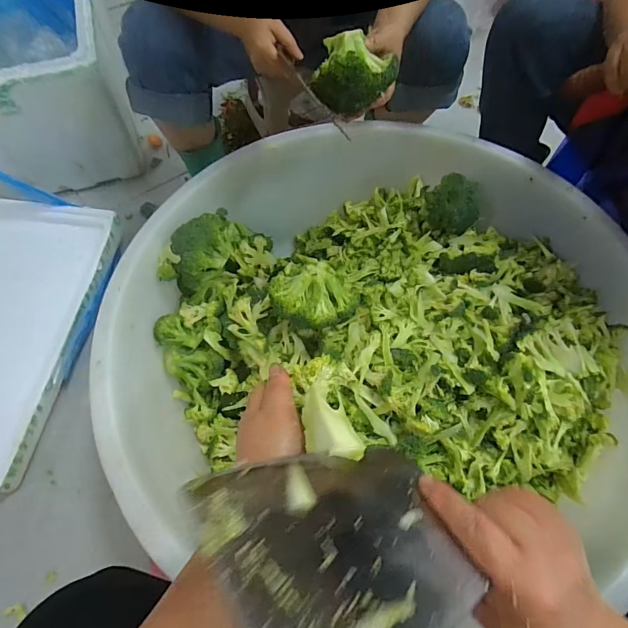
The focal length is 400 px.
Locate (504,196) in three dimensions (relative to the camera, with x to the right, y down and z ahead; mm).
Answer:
(368, -227, 767)

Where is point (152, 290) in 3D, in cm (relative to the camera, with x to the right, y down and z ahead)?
(-26.1, -3.8, 64.3)

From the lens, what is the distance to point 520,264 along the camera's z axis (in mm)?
672

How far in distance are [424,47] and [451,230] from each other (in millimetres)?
313

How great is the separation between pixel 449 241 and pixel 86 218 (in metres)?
0.794

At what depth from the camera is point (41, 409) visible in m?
0.729

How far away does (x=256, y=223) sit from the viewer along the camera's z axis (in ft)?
2.738

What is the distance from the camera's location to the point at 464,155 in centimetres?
76.3

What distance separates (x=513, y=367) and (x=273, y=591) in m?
0.495

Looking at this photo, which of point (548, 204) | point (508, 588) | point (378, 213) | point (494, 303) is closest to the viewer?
point (508, 588)

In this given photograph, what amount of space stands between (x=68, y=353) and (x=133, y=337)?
0.283 m

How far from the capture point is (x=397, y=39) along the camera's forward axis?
55.2 centimetres

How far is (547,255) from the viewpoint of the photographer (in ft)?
2.287

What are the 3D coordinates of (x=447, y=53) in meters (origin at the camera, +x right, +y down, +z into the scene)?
(0.224, -0.436, 0.666)

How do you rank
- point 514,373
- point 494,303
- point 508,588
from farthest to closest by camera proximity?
1. point 494,303
2. point 514,373
3. point 508,588

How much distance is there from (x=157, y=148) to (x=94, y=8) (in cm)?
31.2

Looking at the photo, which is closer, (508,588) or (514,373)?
(508,588)

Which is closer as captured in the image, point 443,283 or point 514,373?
point 514,373

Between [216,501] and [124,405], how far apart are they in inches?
16.67

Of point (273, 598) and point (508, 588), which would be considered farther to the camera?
point (508, 588)

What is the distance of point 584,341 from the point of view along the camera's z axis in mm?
586

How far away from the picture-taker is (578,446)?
1.954 ft

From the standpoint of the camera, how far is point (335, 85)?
1.633ft
